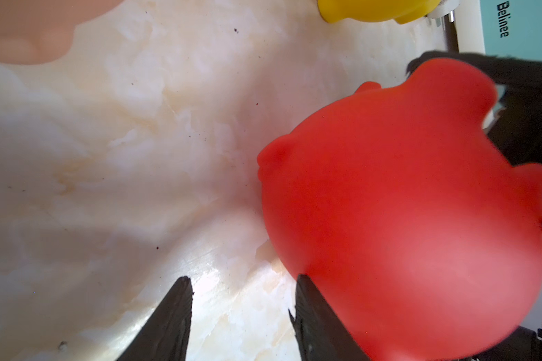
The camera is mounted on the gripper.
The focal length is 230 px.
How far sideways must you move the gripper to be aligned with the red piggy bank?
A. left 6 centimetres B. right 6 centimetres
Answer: B
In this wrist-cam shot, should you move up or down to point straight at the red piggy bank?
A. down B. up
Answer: B
